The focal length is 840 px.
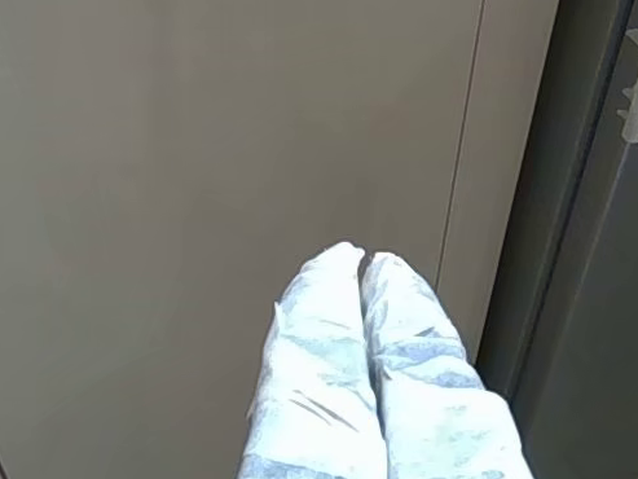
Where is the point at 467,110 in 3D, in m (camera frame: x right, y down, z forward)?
(0.113, -0.099, 0.677)

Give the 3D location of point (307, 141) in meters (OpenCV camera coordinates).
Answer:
(-0.011, -0.071, 0.634)

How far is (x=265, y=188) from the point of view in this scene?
25.59 inches

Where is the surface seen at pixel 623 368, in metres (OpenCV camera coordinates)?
(0.316, 0.136, 0.893)

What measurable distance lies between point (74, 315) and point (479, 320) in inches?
16.40

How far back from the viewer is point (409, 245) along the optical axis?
745 millimetres

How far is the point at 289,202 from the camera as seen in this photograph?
663mm

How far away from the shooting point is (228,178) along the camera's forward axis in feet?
2.082

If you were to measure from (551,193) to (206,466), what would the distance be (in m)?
0.439

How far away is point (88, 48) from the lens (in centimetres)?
53.8

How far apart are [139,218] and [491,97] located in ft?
0.946

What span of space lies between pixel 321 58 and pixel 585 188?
28.6 cm

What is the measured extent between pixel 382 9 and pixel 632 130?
0.222 m

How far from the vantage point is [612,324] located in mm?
839

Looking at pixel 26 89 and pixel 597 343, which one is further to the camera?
pixel 597 343

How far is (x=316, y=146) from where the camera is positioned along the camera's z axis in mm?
640

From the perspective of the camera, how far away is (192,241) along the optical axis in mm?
665

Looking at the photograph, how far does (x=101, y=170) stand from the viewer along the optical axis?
600mm

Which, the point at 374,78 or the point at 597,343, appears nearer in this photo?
the point at 374,78

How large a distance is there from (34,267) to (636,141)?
0.469m

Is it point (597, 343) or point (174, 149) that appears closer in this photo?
point (174, 149)
